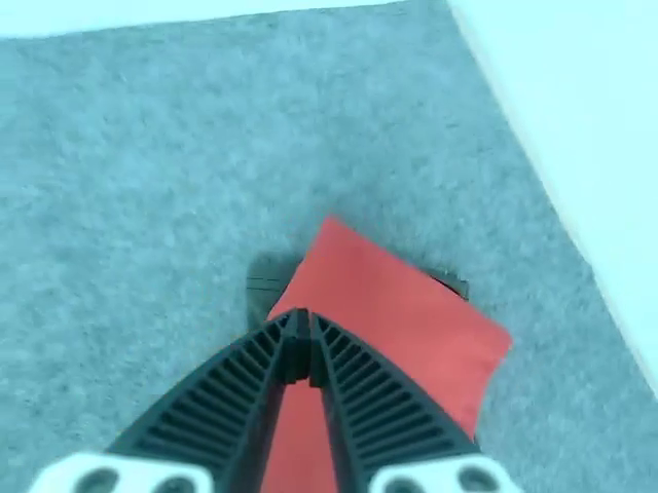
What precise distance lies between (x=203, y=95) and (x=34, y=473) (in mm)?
272

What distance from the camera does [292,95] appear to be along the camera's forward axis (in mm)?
377

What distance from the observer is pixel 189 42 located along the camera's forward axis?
0.37 meters

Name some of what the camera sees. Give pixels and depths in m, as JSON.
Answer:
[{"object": "dark garment", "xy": [265, 282], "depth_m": 0.319}, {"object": "folded red shirt", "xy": [406, 313], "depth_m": 0.295}]

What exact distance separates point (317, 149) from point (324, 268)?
0.380ft

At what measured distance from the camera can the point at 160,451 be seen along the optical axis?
3.19 inches

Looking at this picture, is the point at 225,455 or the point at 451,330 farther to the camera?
the point at 451,330

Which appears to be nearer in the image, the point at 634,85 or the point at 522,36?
the point at 634,85

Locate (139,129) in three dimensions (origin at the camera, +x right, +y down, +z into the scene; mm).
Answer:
(-144, -85, 337)

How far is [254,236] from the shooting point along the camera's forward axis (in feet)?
1.08

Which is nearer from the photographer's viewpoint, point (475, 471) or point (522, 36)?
point (475, 471)

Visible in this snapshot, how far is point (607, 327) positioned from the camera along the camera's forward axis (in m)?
0.38

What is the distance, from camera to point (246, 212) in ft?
1.10

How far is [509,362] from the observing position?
0.35 m

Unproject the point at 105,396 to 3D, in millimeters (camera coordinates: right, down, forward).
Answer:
(-139, 89, 277)

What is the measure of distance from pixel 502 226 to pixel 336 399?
317 mm

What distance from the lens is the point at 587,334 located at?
36.8 centimetres

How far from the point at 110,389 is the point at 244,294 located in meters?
0.10
